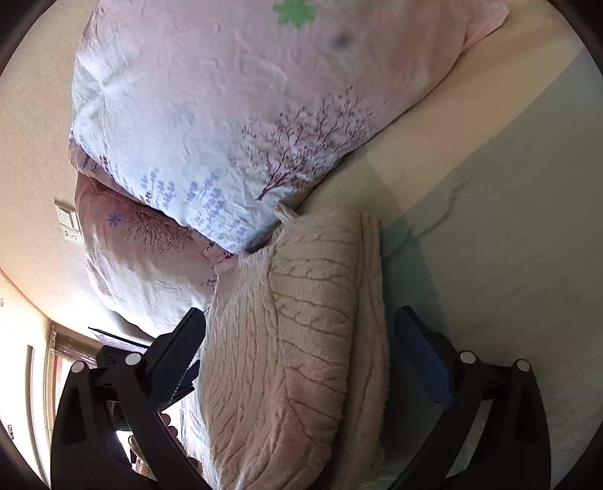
Q1. The spot at pixel column 473, row 204 or the spot at pixel column 385, row 156: which one is nearer the camera? Reply in plain English.
A1. The spot at pixel column 473, row 204 is closer to the camera.

Q2. distance from camera to the spot at pixel column 411, row 191 in cm? Reply in plain English.
A2. 13.4 centimetres from the camera.

Q3. Give me the range from the camera to the spot at pixel column 294, row 166. (in cm) Reply in plain English.
A3. It's about 19.0 centimetres away.

Q4. Of the two, the spot at pixel column 327, row 316 and the spot at pixel column 280, row 207, which is closest to the camera? Reply in plain English.
A4. The spot at pixel column 327, row 316 sits closer.

Q5. Where along the depth axis is the spot at pixel column 458, row 96, counting from the camera in cm? Reply in plain English.
A5. Somewhere near 10.4 centimetres.

